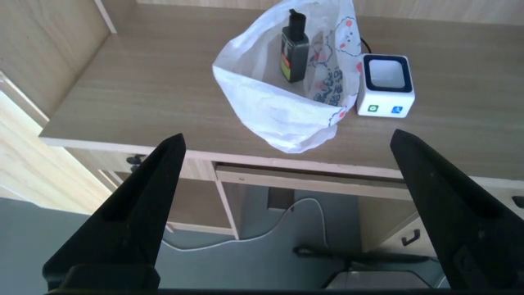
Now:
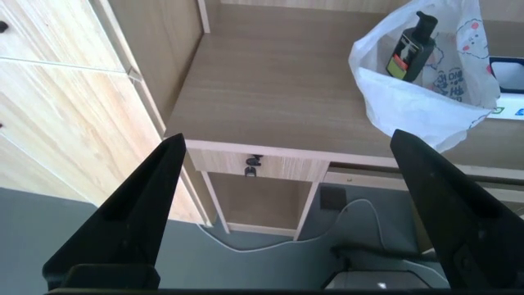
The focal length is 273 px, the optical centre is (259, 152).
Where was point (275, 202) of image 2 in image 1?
[216, 201]
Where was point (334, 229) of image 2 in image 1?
[278, 228]
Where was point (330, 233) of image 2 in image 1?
[273, 232]
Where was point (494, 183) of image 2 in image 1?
[381, 181]
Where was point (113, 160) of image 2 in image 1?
[23, 158]
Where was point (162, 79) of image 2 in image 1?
[44, 80]
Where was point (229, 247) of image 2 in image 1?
[171, 245]
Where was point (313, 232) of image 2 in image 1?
[257, 230]
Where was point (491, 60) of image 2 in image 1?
[368, 57]
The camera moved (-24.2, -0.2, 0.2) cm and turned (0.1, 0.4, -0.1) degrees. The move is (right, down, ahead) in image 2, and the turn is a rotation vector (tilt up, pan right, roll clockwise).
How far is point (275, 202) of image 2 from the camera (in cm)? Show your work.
In image 1: (216, 201)
Lens distortion: small
With the camera's turn undone = (216, 201) rotated by (-0.1, -0.4, 0.1) degrees = (214, 201)
Disparity in x = 214 - 275 = -61 px
Pixels from centre = 214 - 259 = -45 px
Depth = (focal length * move right - pixels from centre * move ahead) / disparity = (273 * (-24.2) - (-45) * 0.2) / (-61) = (-6606.6 - (-9)) / (-61) = -6597.6 / (-61) = 108.2 cm
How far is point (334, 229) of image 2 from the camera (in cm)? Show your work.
In image 1: (278, 228)
Lens distortion: small
With the camera's turn undone = (278, 228) rotated by (-0.1, -0.4, 0.1) degrees = (276, 229)
Disparity in x = 276 - 334 = -58 px
Pixels from centre = 276 - 259 = 17 px
Depth = (focal length * move right - pixels from centre * move ahead) / disparity = (273 * (-24.2) - 17 * 0.2) / (-58) = (-6606.6 - 3.4) / (-58) = -6610 / (-58) = 114.0 cm
